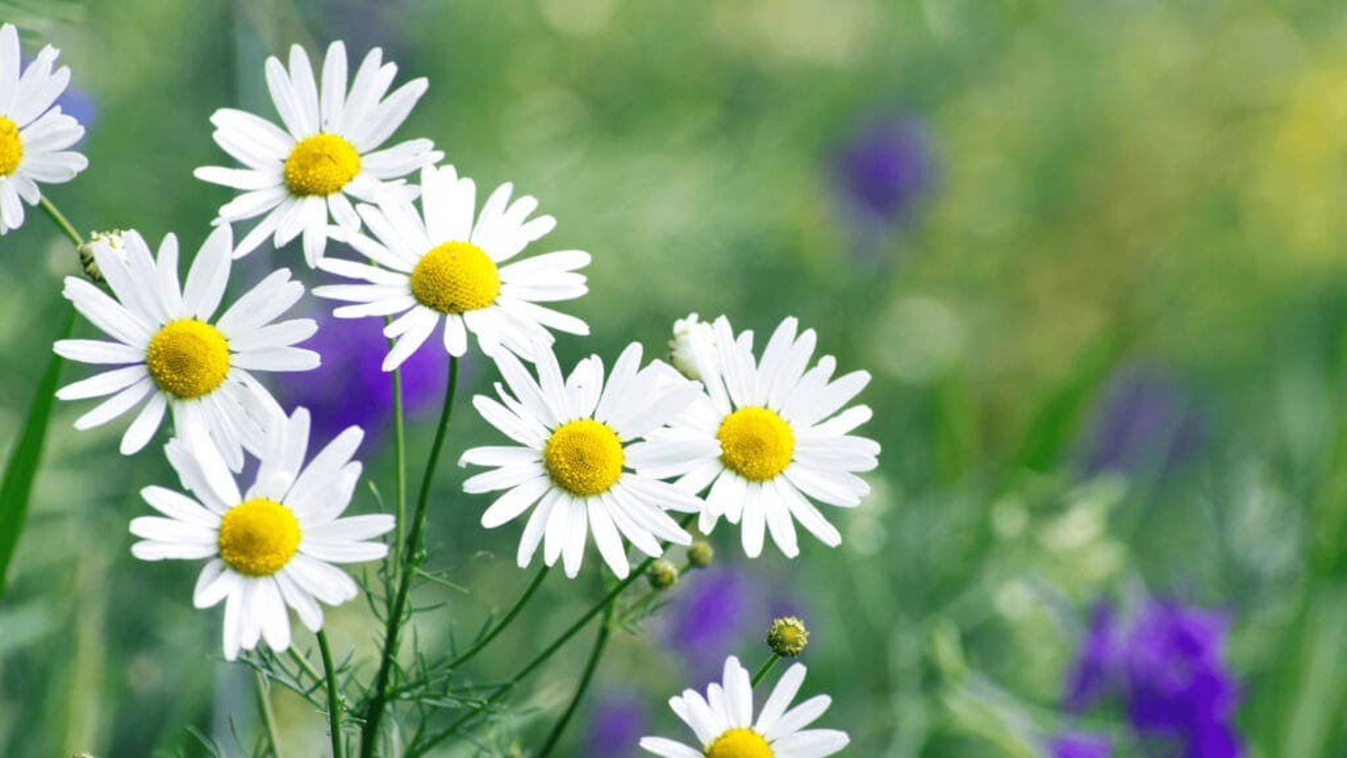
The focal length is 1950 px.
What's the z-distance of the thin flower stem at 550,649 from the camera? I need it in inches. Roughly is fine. 12 in.
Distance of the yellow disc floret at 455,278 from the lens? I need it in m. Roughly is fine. 0.29 m.
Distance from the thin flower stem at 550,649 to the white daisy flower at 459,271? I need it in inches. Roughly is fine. 2 in.
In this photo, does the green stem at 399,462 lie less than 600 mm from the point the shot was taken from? Yes.
